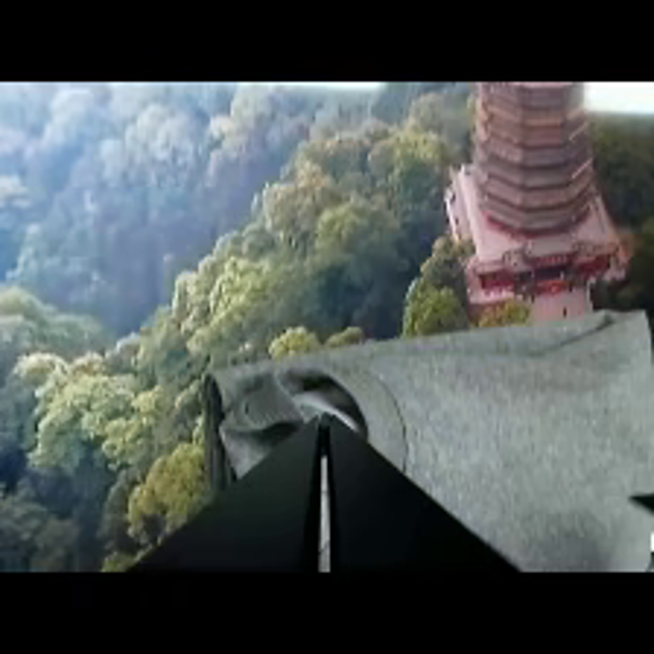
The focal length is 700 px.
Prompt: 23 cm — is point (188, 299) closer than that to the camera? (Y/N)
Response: N

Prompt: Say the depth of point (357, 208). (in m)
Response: approximately 0.346 m

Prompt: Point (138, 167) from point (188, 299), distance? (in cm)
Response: approximately 6.2 cm

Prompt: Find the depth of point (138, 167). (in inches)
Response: approximately 12.1 in

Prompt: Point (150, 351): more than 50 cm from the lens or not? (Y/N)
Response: N

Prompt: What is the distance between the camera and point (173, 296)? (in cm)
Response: approximately 31.8 cm

